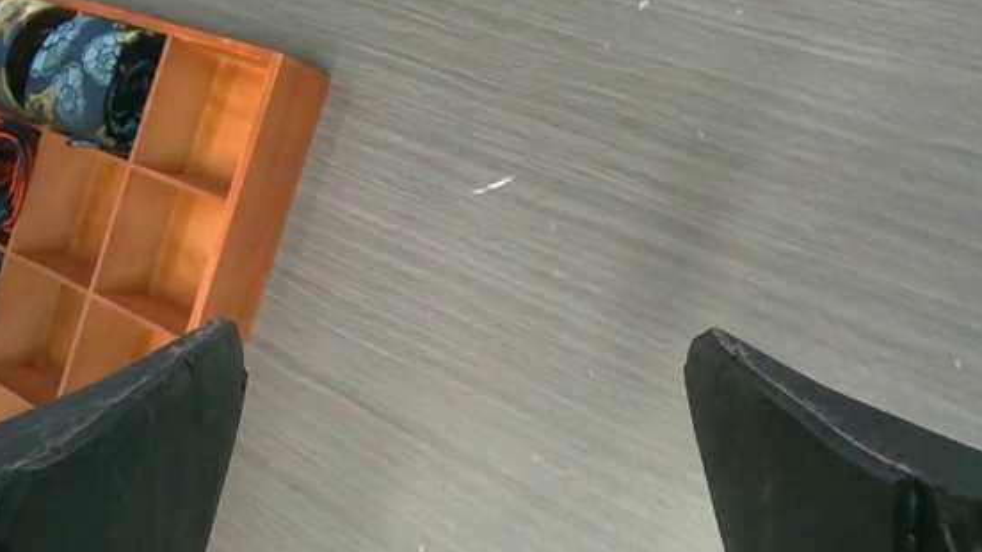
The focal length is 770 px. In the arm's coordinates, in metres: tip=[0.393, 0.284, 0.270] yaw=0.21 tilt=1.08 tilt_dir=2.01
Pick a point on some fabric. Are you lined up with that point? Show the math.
Fabric: pixel (96, 59)
Where the gripper would land if lowered vertically: (667, 359)
Gap right in the image ≈ -0.311 m
Gap up in the image ≈ 0.176 m
Image right, in the arm's axes = (cos(yaw), sin(yaw)) = (cos(0.21), sin(0.21)) = (0.978, 0.208)
Image up, in the arm's axes = (-sin(yaw), cos(yaw)) = (-0.208, 0.978)
Move = gap right × image right + gap up × image up = -0.311 × (0.978, 0.208) + 0.176 × (-0.208, 0.978) = (-0.341, 0.107) m
Goal = tip + move = (0.393, 0.284) + (-0.341, 0.107) = (0.052, 0.391) m
Distance to move = √((-0.341)² + 0.107²) = 0.357 m
Lined up (within 0.02 m)? 0.357 ≥ 0.02, so no
